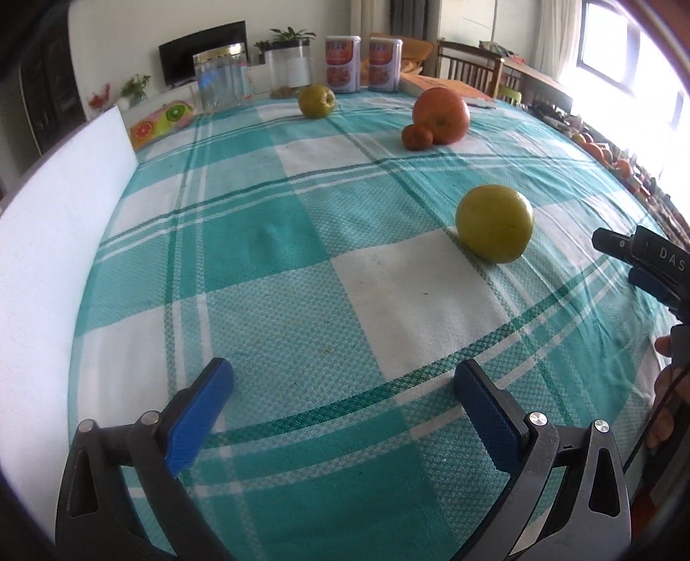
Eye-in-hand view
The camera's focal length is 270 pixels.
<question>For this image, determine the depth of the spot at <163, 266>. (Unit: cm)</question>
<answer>14.7</answer>
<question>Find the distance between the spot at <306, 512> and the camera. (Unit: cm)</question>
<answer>7.5</answer>
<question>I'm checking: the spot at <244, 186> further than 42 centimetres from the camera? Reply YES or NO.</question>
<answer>NO</answer>
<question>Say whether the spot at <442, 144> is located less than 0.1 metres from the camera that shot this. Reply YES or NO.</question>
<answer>NO</answer>
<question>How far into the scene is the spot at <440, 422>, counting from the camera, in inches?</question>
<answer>3.8</answer>
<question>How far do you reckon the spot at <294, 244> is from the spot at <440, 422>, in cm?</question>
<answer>12.3</answer>
